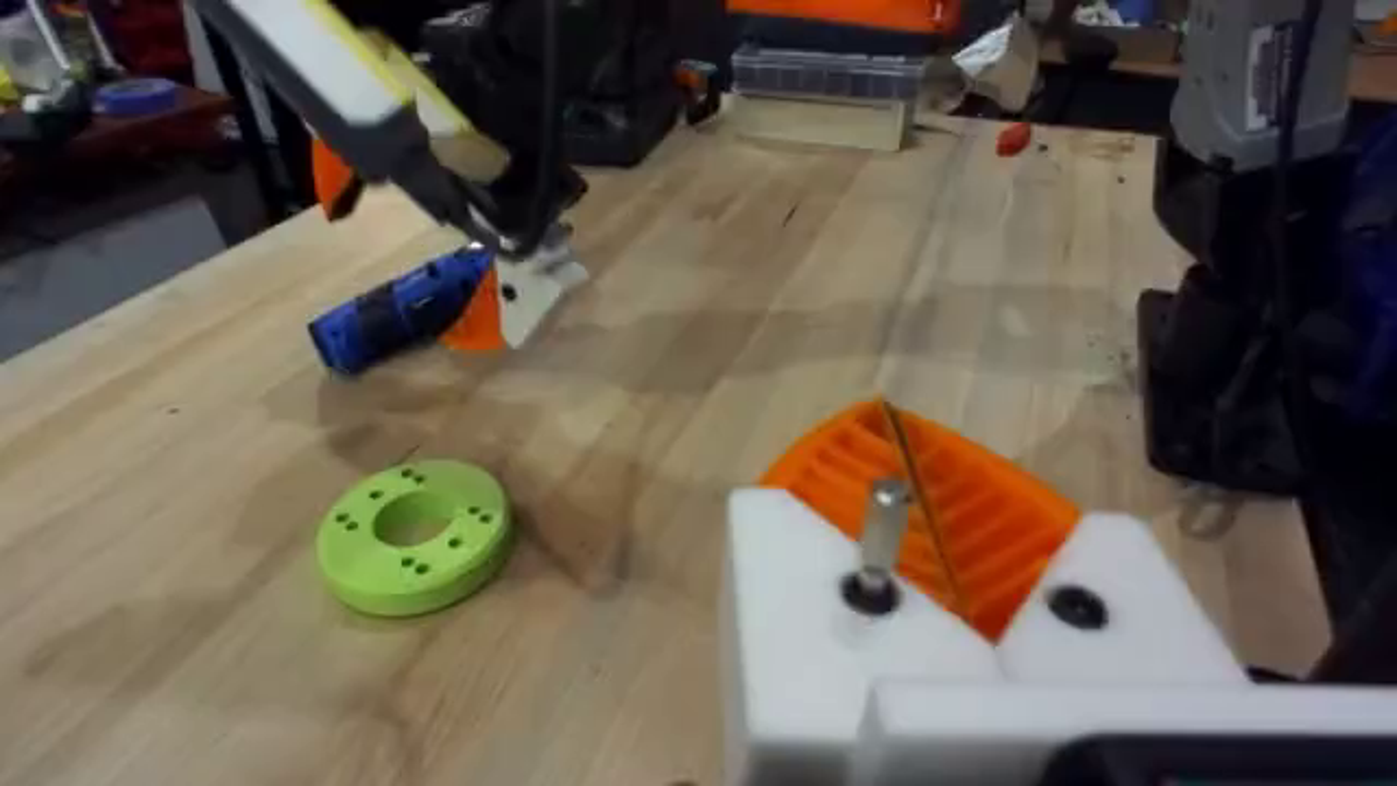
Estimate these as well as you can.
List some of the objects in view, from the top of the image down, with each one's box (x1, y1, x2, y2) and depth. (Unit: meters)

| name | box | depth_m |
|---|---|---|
| blue tape roll | [94, 79, 179, 118] | 1.353 |
| small red object | [998, 122, 1032, 157] | 0.829 |
| green plastic ring | [317, 461, 511, 616] | 0.349 |

